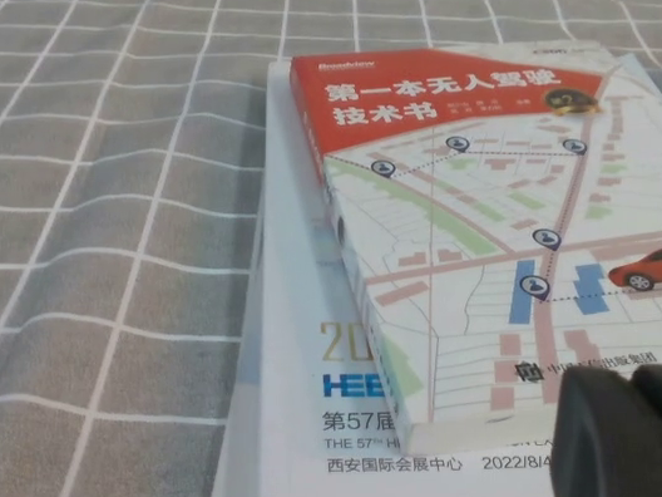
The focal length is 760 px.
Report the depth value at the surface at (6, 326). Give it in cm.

~29.0 centimetres

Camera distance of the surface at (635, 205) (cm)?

~30.5 centimetres

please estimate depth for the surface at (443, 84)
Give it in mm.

~377 millimetres

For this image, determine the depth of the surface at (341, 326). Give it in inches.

~10.7 inches

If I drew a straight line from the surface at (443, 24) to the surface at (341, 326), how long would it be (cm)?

~31.7 centimetres

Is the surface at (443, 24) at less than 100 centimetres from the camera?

yes

